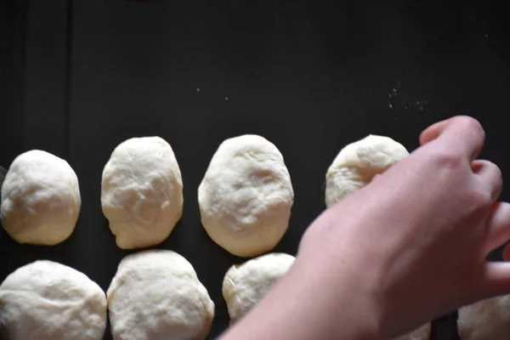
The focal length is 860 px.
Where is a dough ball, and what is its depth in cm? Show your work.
Position in the image: (246, 196)
Edges: (245, 256), (247, 134)
Size in pixels = √((247 − 245)² + (256 − 134)²) = 122 px
Physical size ≈ 8.0 cm
Distance from the camera = focal length × physical size ÷ size in pixels = 860 × 8.0 ÷ 122 = 56.4 cm
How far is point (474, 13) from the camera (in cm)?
61.2
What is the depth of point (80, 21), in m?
0.60
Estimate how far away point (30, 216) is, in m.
0.56
